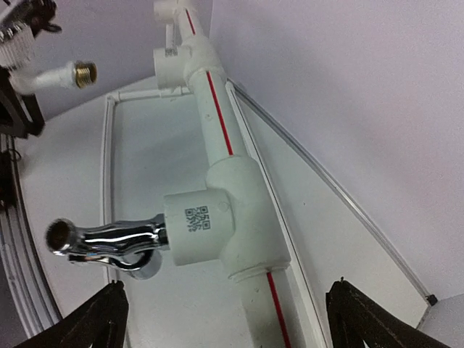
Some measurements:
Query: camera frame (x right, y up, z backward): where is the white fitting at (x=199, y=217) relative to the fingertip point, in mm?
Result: -15, 31, -21
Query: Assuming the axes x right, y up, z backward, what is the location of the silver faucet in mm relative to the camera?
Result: -52, -37, -118
